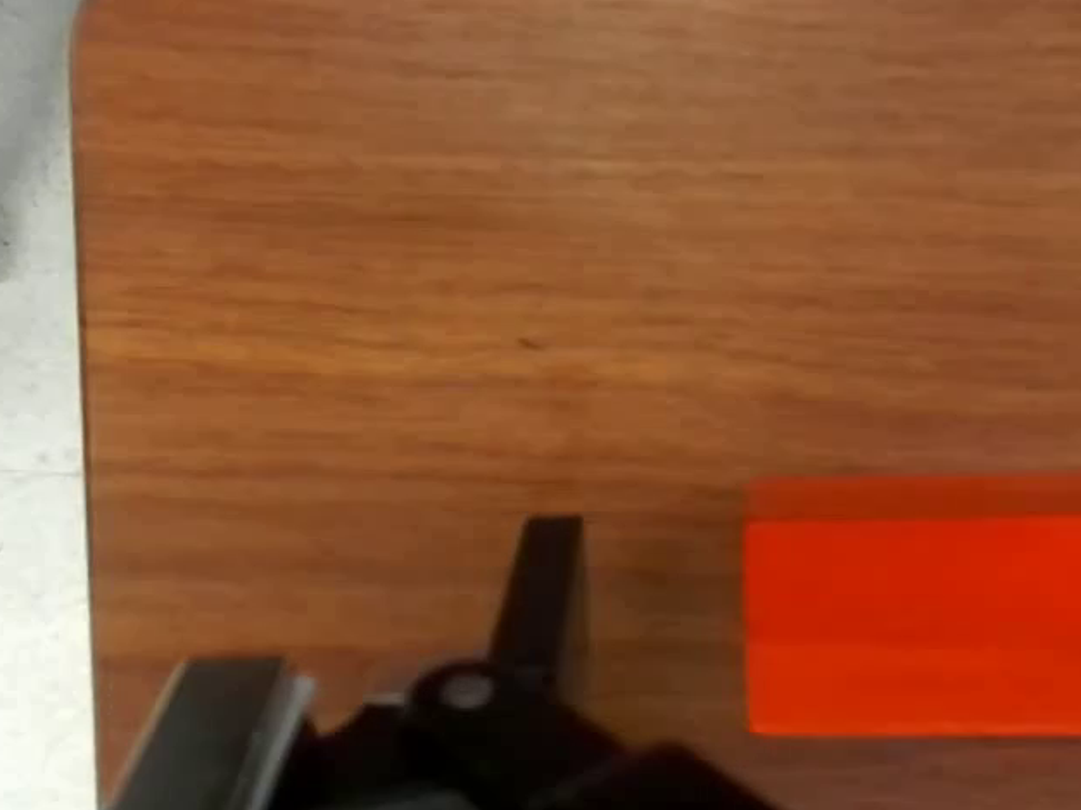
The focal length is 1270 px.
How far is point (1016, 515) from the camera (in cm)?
15.8
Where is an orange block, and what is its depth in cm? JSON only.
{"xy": [981, 627], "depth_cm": 15.7}
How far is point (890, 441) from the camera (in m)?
0.184
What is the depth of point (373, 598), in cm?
19.3
